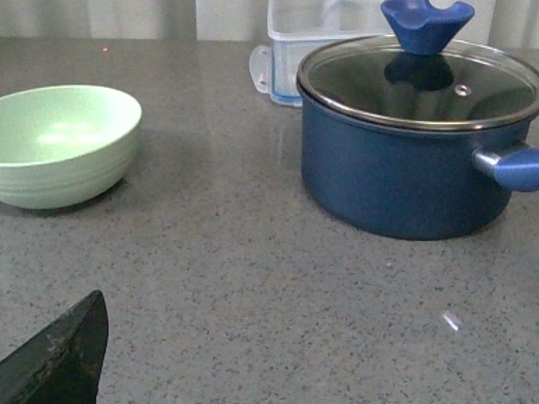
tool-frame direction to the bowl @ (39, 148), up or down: down
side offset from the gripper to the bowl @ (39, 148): 21.1 cm left
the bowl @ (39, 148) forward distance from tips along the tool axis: 33.8 cm
